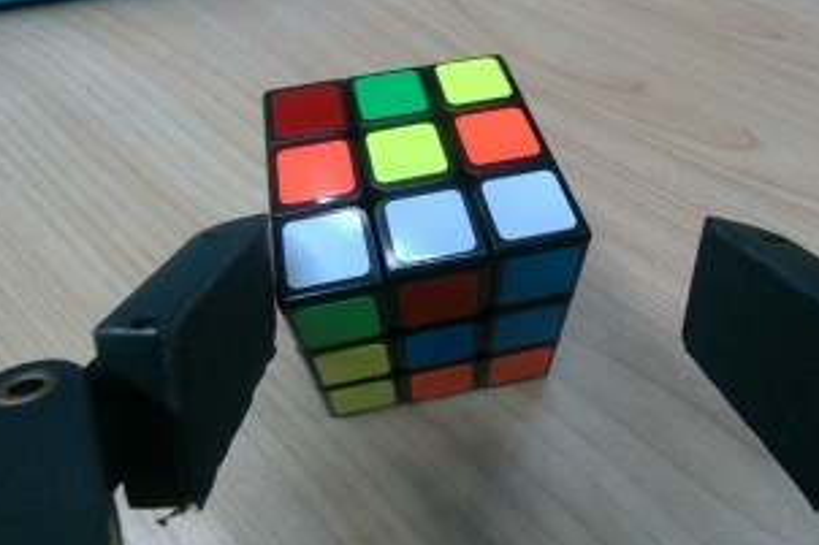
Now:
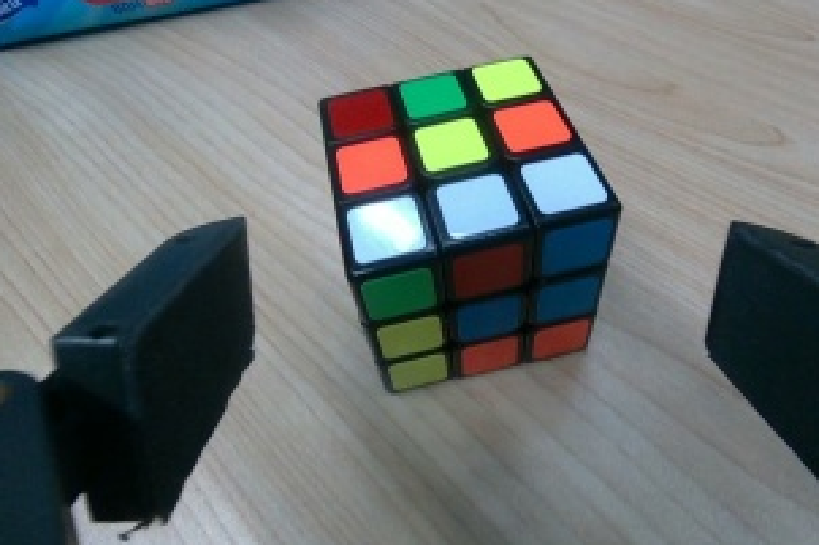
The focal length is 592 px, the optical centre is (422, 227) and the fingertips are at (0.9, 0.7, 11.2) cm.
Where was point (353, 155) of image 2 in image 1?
[296, 160]
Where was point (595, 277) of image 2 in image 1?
[559, 306]
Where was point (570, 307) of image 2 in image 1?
[531, 335]
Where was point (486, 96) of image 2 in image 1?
[450, 98]
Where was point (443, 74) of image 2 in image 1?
[404, 70]
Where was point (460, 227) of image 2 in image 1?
[409, 250]
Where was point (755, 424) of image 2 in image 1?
[732, 451]
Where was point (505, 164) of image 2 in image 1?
[465, 178]
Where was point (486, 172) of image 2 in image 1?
[443, 187]
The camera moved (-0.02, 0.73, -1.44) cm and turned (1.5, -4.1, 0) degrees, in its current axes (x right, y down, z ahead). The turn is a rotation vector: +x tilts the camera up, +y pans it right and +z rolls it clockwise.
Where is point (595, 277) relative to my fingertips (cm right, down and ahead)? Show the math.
In image 1: (559, 306)
Lens distortion: small
With the camera's turn undone = (559, 306) rotated by (-1.5, 4.1, 0) degrees = (605, 324)
Disparity in y = 324 − 277 = 47 px
Pixels from centre = 324 − 227 = 97 px
Depth = (focal length × move down − pixels from centre × move ahead) / disparity = (592 × 0.73 − 97 × (-1.44)) / 47 = (432.16 − (-139.68)) / 47 = 571.84 / 47 = 12.2 cm
Right of the camera = (x − centre x) × depth / focal length = (595 − 422) × 12.2 / 592 = 3.6 cm
Down from the camera = (y − centre y) × depth / focal length = (277 − 227) × 12.2 / 592 = 1.0 cm
Offset = (right, down, depth) − fingertips = (3.6, 1.0, 12.2) − (0.9, 0.7, 11.2) = (2.7, 0.3, 1.0) cm
Between the fingers? maybe
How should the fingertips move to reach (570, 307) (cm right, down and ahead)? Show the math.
In image 1: (531, 335)
Lens distortion: small
With the camera's turn undone = (531, 335) rotated by (-1.5, 4.1, 0) degrees = (576, 353)
Disparity in y = 353 − 307 = 46 px
Pixels from centre = 353 − 227 = 126 px
Depth = (focal length × move down − pixels from centre × move ahead) / disparity = (592 × 0.73 − 126 × (-1.44)) / 46 = (432.16 − (-181.44)) / 46 = 613.6 / 46 = 13.3 cm
Right of the camera = (x − centre x) × depth / focal length = (570 − 422) × 13.3 / 592 = 3.3 cm
Down from the camera = (y − centre y) × depth / focal length = (307 − 227) × 13.3 / 592 = 1.8 cm
Offset = (right, down, depth) − fingertips = (3.3, 1.8, 13.3) − (0.9, 0.7, 11.2) = (2.4, 1.1, 2.1) cm
Between the fingers? no
